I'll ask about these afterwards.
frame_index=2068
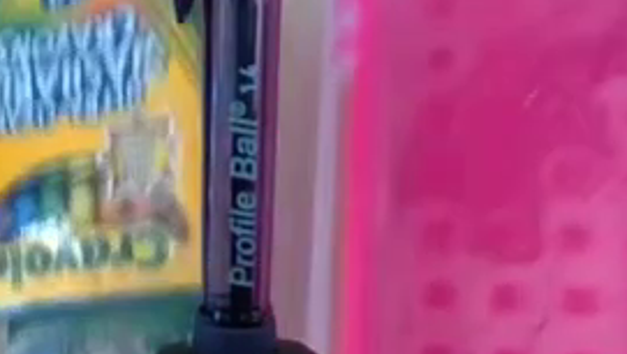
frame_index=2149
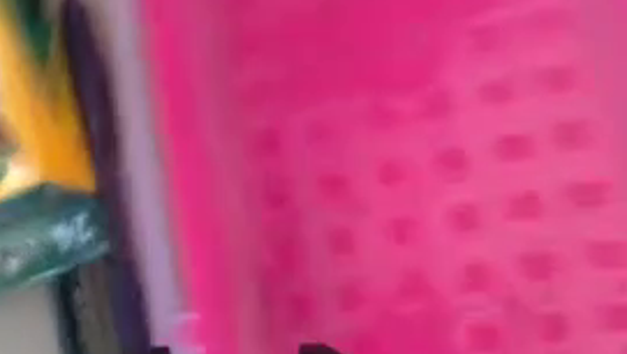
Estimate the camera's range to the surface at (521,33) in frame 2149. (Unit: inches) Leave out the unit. 9.3
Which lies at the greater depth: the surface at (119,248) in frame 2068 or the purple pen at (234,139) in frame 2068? surface at (119,248) in frame 2068
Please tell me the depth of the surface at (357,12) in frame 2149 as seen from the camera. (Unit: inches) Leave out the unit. 9.5
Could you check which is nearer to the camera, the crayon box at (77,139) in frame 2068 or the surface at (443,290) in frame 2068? crayon box at (77,139) in frame 2068
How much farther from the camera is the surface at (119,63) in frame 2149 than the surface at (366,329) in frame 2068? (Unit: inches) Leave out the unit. 1.5
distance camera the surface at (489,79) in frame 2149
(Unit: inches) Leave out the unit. 9.1
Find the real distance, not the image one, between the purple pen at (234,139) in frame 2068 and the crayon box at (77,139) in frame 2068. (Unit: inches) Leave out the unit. 3.8
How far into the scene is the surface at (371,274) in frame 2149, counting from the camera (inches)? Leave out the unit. 8.7
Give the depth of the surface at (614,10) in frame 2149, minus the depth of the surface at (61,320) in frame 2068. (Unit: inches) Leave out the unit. 2.0
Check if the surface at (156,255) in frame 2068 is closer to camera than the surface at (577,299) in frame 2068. yep
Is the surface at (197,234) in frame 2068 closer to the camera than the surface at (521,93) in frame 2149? yep
